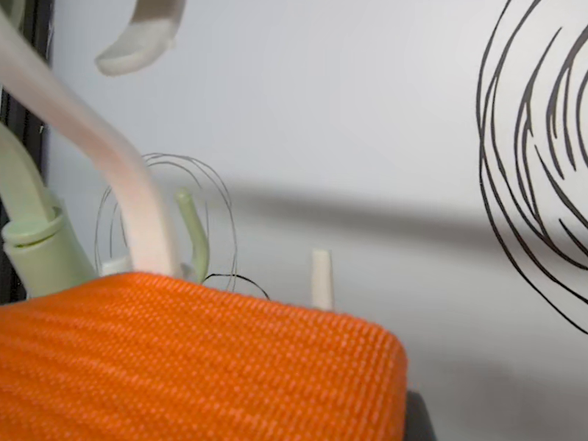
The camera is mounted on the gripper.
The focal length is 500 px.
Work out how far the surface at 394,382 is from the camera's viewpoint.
3.3 in.
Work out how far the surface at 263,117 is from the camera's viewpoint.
18.5 in.
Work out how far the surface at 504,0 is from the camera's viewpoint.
13.1 in.
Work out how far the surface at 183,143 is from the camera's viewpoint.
20.8 in.
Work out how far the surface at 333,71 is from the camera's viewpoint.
16.6 in.
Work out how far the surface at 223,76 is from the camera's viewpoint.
19.3 in.
